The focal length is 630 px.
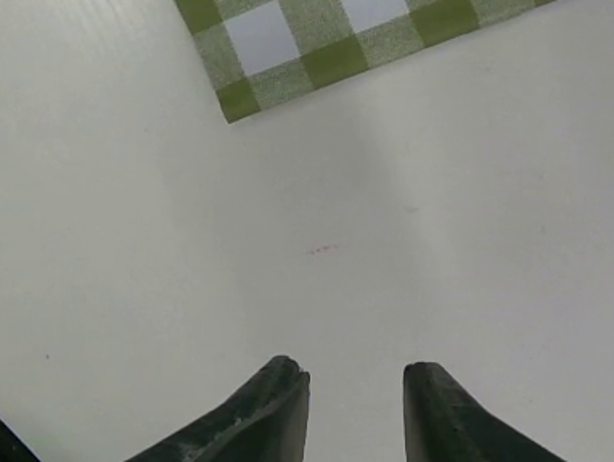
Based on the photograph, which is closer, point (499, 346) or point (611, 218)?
point (611, 218)

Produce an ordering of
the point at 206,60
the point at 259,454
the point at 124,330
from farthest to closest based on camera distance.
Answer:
the point at 124,330 → the point at 206,60 → the point at 259,454

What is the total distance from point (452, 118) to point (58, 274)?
20.8cm

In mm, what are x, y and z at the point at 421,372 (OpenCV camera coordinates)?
(23, 28, 123)

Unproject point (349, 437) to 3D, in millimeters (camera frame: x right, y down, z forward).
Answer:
(26, 127, 381)

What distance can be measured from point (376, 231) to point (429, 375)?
200mm

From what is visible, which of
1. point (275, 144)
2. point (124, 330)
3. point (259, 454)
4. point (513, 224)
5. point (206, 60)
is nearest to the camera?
point (259, 454)

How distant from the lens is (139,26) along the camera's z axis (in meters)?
0.274

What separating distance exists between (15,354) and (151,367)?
7.1 cm

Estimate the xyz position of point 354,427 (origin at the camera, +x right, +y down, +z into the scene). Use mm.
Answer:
(29, 120, 377)

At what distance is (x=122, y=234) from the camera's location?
317mm

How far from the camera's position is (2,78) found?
0.929ft

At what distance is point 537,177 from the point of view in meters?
0.307

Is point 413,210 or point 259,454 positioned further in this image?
point 413,210

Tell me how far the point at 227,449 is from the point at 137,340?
273 mm

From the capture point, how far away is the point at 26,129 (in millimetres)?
293

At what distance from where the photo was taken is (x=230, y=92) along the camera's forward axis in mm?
276

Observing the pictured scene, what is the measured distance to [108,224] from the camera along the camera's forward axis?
314 millimetres

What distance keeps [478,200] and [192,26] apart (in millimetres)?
154

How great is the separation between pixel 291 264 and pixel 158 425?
0.135 m

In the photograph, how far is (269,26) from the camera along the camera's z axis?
0.885ft

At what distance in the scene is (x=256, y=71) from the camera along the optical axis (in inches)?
10.79

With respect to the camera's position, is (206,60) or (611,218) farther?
(611,218)
